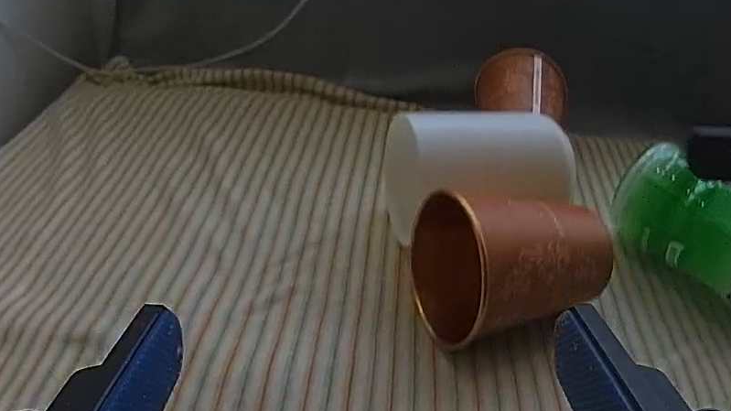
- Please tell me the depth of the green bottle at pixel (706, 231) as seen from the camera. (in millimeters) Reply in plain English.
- The green bottle at pixel (706, 231) lies at roughly 272 mm from the camera.
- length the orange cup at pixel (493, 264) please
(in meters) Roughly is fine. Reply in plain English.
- From one end to the other, the orange cup at pixel (493, 264) is roughly 0.10 m.
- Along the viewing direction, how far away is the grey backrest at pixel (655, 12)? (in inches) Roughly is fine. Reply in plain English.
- The distance from the camera to the grey backrest at pixel (655, 12) is 18 in.
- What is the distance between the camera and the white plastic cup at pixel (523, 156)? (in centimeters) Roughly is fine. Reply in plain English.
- The white plastic cup at pixel (523, 156) lies at roughly 29 cm from the camera.
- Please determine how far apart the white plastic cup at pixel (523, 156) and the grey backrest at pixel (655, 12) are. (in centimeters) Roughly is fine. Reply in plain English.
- Measured in 3D, the distance from the white plastic cup at pixel (523, 156) to the grey backrest at pixel (655, 12) is 28 cm.
